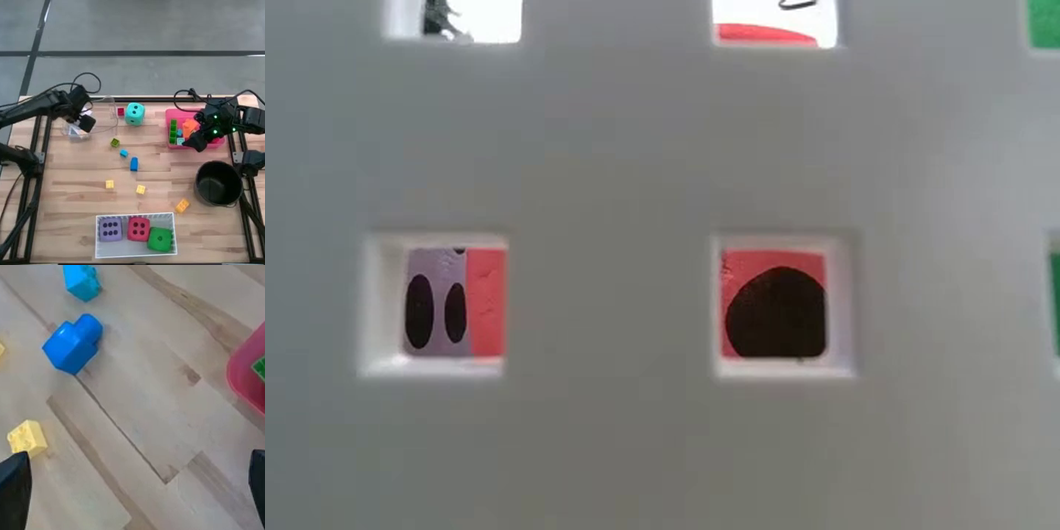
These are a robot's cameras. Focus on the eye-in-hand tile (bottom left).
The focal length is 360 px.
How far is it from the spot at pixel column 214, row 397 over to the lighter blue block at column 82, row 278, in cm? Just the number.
17.1
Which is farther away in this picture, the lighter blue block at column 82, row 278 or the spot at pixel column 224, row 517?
lighter blue block at column 82, row 278
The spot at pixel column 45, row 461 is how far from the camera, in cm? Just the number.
37.2
